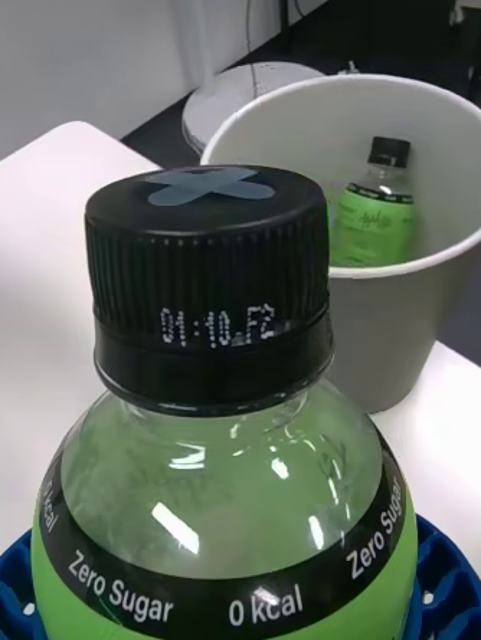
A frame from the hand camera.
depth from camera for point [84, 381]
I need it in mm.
571 millimetres
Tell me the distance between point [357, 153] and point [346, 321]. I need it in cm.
18.5 centimetres
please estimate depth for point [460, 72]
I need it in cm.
210.3 centimetres
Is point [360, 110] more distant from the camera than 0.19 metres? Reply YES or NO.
YES
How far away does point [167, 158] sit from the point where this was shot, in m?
1.951 metres
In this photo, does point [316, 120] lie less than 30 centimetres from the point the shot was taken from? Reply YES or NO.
NO
